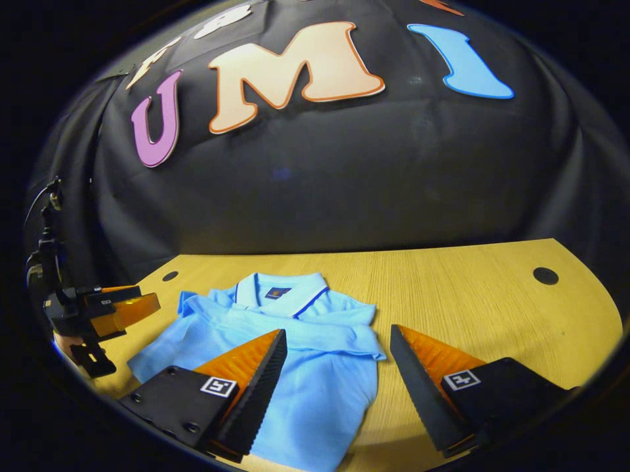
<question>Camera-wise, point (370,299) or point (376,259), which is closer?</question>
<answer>Point (370,299)</answer>
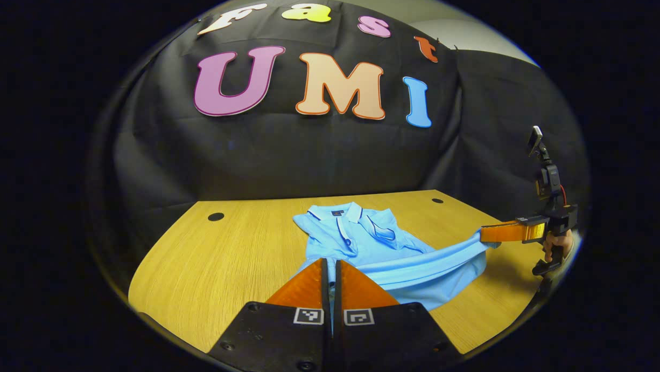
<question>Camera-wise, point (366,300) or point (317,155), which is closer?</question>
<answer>Point (366,300)</answer>
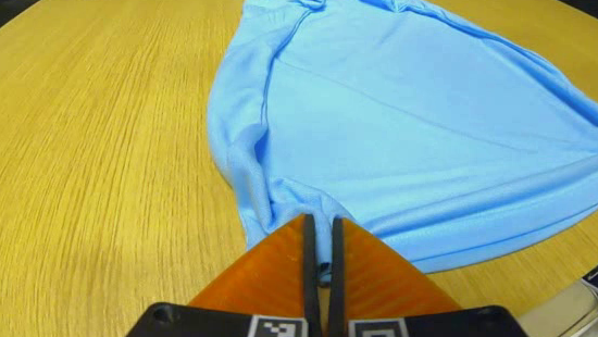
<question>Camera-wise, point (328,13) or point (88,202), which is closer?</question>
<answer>Point (88,202)</answer>
